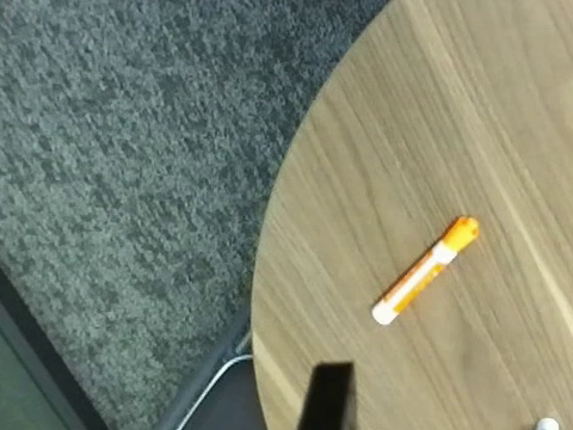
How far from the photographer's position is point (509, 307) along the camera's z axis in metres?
0.68

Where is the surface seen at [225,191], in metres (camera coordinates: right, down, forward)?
(-0.103, -0.039, 1.603)

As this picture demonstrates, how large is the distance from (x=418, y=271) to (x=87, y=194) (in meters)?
1.12

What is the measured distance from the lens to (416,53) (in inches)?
24.76

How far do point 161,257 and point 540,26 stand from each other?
121.8 cm

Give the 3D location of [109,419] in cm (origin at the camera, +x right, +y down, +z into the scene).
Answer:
(-37.7, 44.5, 195.7)

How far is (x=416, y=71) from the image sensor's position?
0.63m

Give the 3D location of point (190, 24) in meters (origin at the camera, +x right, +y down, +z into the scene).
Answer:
(-0.145, -0.300, 1.487)

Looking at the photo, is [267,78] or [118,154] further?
[118,154]

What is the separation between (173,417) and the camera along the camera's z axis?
138.1cm

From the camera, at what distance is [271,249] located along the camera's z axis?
2.450ft

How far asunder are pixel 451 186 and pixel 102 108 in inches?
41.88

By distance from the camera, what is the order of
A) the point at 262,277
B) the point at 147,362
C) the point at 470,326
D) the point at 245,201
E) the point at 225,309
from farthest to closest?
1. the point at 147,362
2. the point at 225,309
3. the point at 245,201
4. the point at 262,277
5. the point at 470,326

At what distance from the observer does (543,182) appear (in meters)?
0.63

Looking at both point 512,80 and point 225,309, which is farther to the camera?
point 225,309

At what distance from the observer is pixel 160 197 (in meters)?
1.66

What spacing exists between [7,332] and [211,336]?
38.8 cm

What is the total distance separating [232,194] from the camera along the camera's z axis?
1601mm

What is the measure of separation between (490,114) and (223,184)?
100.5 centimetres

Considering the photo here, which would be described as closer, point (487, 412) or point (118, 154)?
point (487, 412)

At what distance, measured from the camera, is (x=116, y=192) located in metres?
1.69

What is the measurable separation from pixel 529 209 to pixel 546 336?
112mm

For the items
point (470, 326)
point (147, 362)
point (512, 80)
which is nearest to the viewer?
point (512, 80)
